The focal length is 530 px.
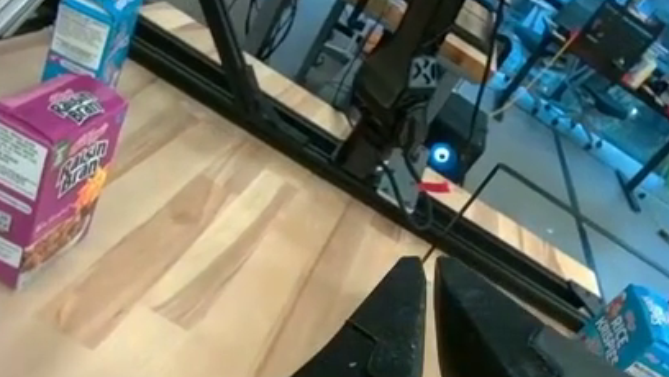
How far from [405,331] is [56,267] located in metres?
0.38

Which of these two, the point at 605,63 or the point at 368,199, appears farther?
the point at 605,63

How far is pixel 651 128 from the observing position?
4.00 meters

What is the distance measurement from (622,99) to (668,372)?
4271mm

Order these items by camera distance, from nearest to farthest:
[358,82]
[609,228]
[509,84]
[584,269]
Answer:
[358,82], [584,269], [609,228], [509,84]

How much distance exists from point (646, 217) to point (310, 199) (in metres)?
4.29

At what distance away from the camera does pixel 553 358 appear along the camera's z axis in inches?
2.48

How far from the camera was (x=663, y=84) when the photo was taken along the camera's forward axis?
3578mm

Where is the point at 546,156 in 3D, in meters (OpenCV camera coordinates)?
(1.662, -0.251, 4.038)

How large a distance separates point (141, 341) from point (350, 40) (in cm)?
263.6

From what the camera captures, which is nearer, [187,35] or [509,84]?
[187,35]

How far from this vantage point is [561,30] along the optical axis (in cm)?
366.3

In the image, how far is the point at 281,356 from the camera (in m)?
0.41

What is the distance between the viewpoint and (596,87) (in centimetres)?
399.9

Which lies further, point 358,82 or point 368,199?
point 368,199

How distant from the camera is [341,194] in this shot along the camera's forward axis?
634 mm

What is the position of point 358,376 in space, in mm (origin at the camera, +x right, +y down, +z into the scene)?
(3, 21, 61)

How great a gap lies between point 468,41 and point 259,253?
4.169 ft

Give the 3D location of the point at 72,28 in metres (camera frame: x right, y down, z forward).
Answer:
(-0.202, -0.124, 0.438)

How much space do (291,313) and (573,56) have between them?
3746 mm

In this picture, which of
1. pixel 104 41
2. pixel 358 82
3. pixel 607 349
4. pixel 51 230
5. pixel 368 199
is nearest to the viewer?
pixel 51 230

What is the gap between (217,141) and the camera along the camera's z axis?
59.8 centimetres

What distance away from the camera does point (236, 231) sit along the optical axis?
1.638ft
